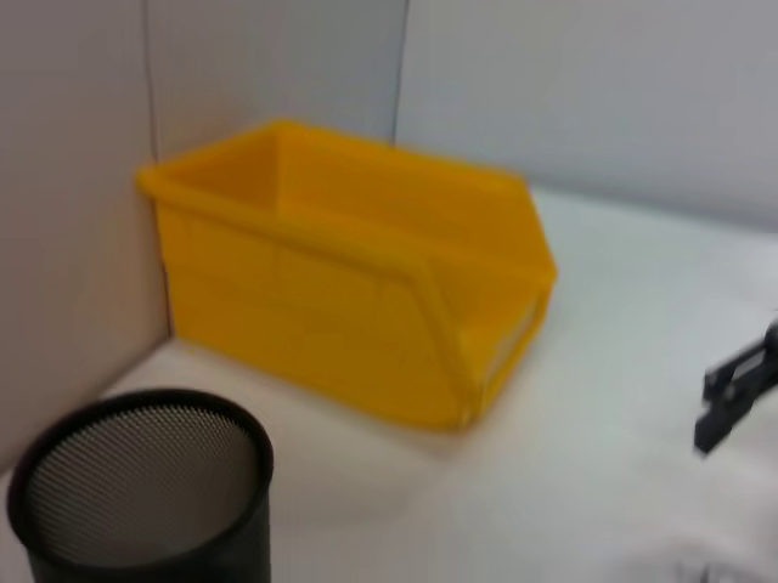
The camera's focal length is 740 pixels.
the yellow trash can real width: 0.16 m
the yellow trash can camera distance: 0.37 m
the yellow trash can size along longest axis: 0.24 m
